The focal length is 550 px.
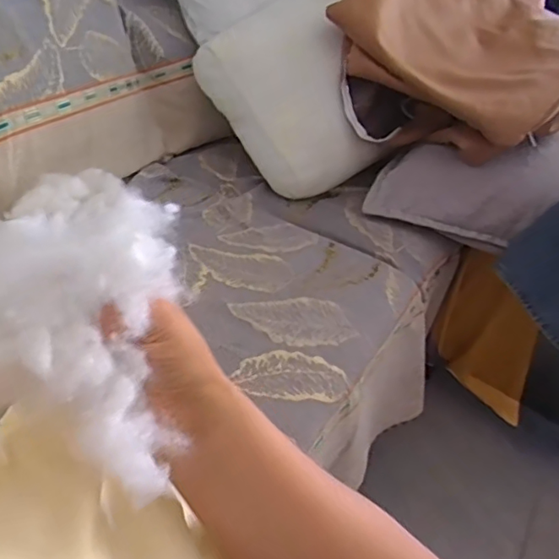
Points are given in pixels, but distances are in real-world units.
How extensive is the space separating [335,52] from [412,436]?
0.807 metres

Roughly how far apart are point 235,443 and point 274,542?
61 millimetres

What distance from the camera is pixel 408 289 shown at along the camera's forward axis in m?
0.942

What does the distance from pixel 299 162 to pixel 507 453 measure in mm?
783

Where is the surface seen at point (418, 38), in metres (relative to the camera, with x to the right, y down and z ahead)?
(0.264, -0.460, 1.044)

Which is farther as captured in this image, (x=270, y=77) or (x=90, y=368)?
(x=270, y=77)

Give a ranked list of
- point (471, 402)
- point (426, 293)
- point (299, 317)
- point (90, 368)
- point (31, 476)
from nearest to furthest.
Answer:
1. point (90, 368)
2. point (31, 476)
3. point (299, 317)
4. point (426, 293)
5. point (471, 402)

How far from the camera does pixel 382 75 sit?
1030mm

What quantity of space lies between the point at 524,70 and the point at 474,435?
773 millimetres

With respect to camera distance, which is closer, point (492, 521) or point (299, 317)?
point (299, 317)

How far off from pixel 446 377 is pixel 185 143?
0.808 m

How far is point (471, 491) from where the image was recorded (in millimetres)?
1174

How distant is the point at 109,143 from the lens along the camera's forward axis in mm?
993

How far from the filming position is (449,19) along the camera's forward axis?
3.638 feet

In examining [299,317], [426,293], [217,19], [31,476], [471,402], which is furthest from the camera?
[471,402]

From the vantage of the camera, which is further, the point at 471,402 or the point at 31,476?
the point at 471,402

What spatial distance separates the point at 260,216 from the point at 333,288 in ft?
0.772

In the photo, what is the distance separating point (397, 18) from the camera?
1.050 m

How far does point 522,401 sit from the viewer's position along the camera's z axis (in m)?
1.245

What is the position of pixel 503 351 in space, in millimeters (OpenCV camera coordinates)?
(475, 151, 1223)

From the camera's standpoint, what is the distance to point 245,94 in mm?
1021

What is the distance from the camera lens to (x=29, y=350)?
0.788 ft

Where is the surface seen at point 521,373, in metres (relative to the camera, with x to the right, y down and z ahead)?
(0.509, 0.197, 1.220)
